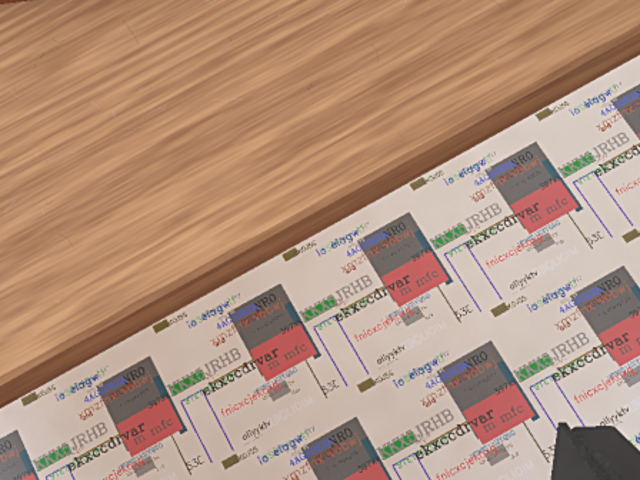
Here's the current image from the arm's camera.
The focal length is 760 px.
- Less than 30 centimetres between the lens and the spot at (149, 142)? (yes/no)
- Yes.
- Estimate the distance between the camera and the spot at (229, 310). [centimeters] Reply in plain English.
- I'd estimate 91.1 centimetres.
- Hey, which is nearer the camera, the spot at (513, 417) or the spot at (69, 290)? Reply in plain English.
- Pretty sure it's the spot at (69, 290).
- distance camera the spot at (337, 172)
[centimeters] Reply in plain English.
- Looks like 23.6 centimetres.
- Please determine how far apart the spot at (337, 172) and the spot at (149, 142) are. [centimeters] Reply in plain English.
- 6.0 centimetres
- I'm wondering how far the spot at (513, 417) is from the spot at (522, 23). [centimeters] Reply in plain English.
- The distance is about 70.4 centimetres.
- Depth of the spot at (12, 156) from the viewer, in centimeters? Reply in plain English.
- 23.7 centimetres from the camera.
- Range to the spot at (522, 23), in centimeters? Reply in plain English.
- The spot at (522, 23) sits about 24.8 centimetres away.
